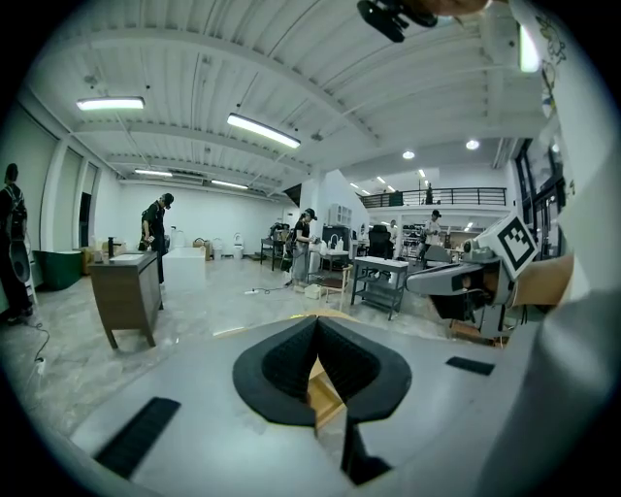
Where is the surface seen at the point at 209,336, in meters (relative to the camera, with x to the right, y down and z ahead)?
(-1.059, 0.911, 1.135)

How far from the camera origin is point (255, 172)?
4.10 meters

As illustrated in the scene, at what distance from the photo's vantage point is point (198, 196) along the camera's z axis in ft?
14.18

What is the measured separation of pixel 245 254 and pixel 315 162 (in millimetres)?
4436

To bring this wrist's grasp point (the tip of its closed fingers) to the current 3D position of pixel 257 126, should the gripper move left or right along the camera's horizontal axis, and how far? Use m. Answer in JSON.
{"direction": "left", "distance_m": 0.821}

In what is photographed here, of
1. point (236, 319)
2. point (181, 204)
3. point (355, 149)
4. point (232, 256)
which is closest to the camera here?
point (236, 319)

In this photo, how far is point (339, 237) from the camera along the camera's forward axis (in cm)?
306.4

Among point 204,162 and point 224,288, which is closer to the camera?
point 224,288

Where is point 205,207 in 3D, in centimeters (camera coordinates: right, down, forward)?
(-401.8, -141.3, 453.1)

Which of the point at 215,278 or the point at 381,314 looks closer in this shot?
the point at 381,314

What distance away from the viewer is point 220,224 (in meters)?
4.96

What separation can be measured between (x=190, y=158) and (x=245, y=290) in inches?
148.07

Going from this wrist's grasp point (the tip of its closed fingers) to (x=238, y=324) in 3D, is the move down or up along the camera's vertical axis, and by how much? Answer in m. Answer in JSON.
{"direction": "down", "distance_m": 0.855}

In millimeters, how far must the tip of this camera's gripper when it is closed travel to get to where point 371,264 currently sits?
2070

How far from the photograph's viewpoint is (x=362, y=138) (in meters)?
2.21

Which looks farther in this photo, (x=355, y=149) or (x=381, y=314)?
(x=355, y=149)

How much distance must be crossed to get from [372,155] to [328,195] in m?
2.18

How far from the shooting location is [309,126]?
2077 mm

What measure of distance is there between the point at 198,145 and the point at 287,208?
3.99 metres

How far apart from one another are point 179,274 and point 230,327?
1511mm

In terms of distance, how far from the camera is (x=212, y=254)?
476.8 centimetres

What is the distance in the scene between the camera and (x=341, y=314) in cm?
110.2

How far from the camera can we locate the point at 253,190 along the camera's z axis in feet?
17.59

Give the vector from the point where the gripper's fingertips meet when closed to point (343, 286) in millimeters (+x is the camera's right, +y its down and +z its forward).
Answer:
(367, 495, 1770)

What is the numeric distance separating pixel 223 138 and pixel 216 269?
3.15 m

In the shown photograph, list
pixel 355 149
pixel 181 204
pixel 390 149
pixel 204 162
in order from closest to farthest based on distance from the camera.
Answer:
pixel 390 149 → pixel 355 149 → pixel 204 162 → pixel 181 204

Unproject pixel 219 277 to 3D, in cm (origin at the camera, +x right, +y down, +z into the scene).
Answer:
(-215.2, 71.4, 293.0)
